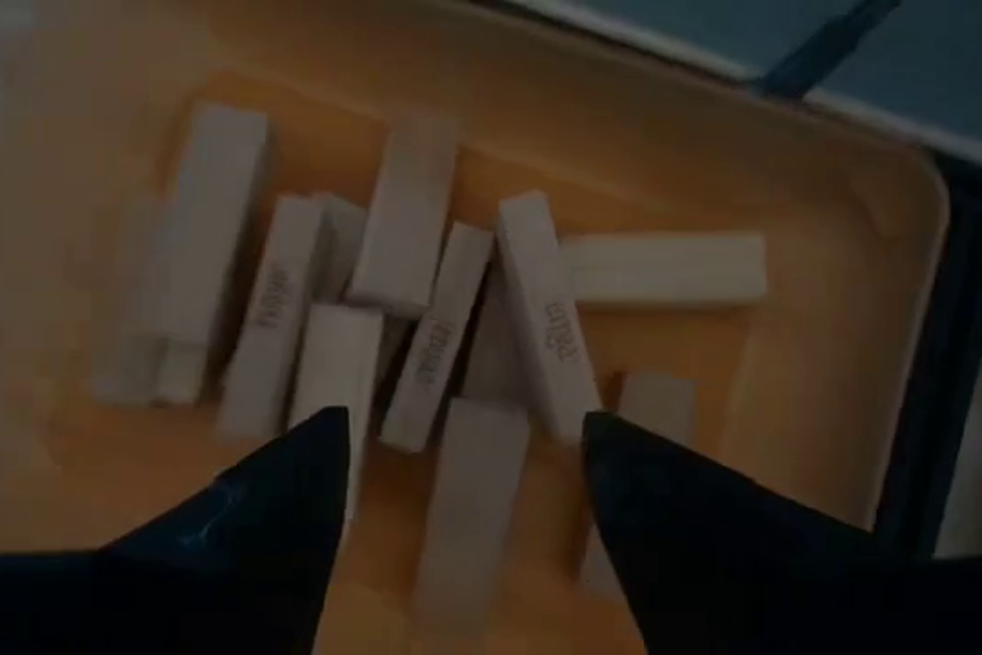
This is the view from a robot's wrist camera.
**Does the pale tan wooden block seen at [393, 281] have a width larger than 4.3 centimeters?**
no

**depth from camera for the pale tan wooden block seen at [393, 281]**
The pale tan wooden block seen at [393, 281] sits about 18.6 centimeters away.

